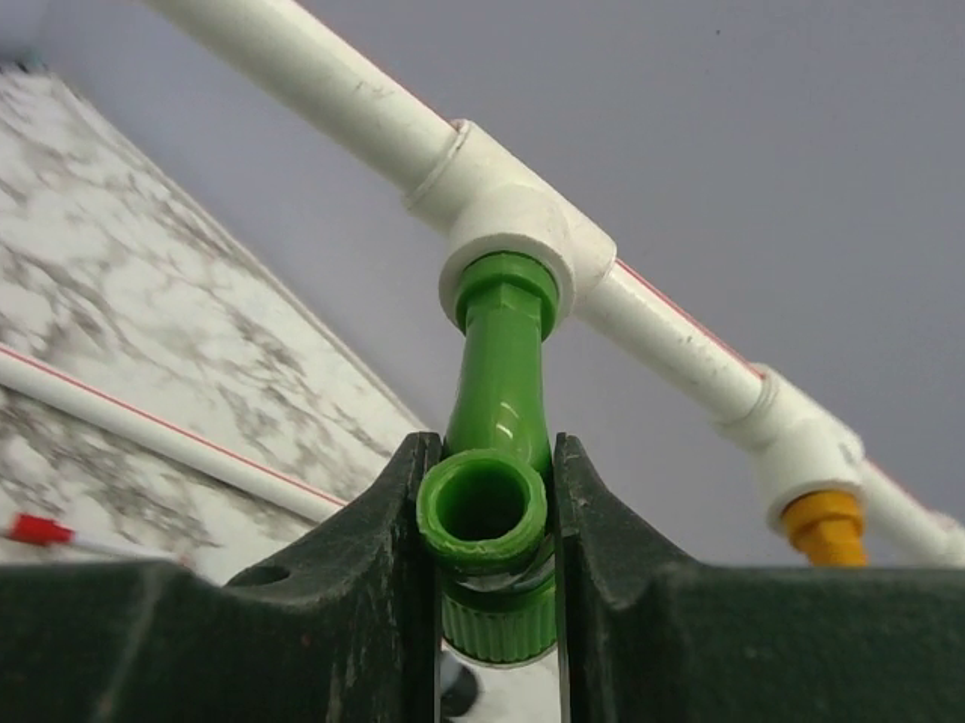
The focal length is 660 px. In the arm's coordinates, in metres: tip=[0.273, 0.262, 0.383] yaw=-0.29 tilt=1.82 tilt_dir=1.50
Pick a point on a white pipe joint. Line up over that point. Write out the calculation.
White pipe joint: at (802, 448)
Where the gripper would land: (503, 447)
Error right in the image ~ 0.119 m
Error up in the image ~ 0.072 m
Image right, in the arm's axes = (cos(yaw), sin(yaw)) = (cos(-0.29), sin(-0.29)) = (0.958, -0.286)
Image up, in the arm's axes = (-sin(yaw), cos(yaw)) = (0.286, 0.958)
Move = error right * image right + error up * image up = 0.119 * (0.958, -0.286) + 0.072 * (0.286, 0.958) = (0.135, 0.035) m
New position = tip + move = (0.273, 0.262) + (0.135, 0.035) = (0.408, 0.297) m
Length of the move = sqrt(0.135**2 + 0.035**2) = 0.139 m
Lined up to begin with (within 0.02 m)? 0.139 >= 0.02, so no
